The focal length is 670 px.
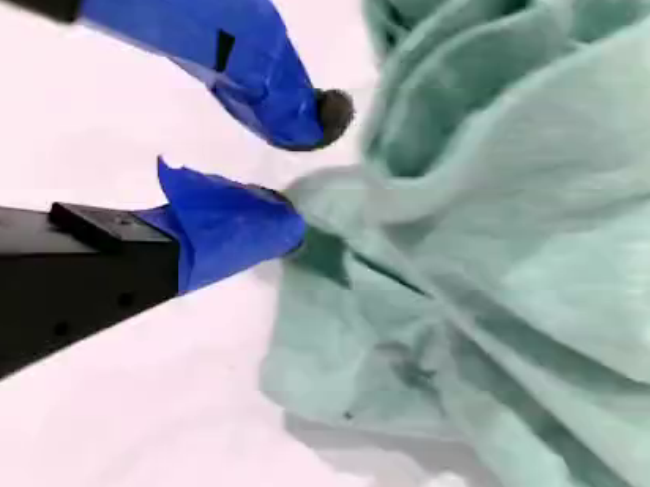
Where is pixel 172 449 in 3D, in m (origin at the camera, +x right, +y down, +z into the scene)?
(-0.053, 0.080, 0.247)

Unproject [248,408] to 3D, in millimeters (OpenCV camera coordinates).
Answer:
(-26, 62, 237)

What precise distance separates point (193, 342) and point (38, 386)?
75mm

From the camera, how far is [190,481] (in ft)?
0.784

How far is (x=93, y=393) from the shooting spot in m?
0.271

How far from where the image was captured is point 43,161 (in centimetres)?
32.5

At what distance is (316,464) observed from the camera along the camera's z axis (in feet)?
0.715

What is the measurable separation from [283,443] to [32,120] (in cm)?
22.0

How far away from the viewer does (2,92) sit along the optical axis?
361mm

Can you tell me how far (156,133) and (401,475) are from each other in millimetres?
186

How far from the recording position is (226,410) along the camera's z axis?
241mm

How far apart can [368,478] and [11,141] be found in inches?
9.84

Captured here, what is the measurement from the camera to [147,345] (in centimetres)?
26.7

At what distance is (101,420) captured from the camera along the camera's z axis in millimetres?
266

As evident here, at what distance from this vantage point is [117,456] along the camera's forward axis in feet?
0.845

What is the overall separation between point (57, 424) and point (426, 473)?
154 millimetres

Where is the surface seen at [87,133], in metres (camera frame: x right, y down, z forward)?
(-0.109, -0.056, 0.319)
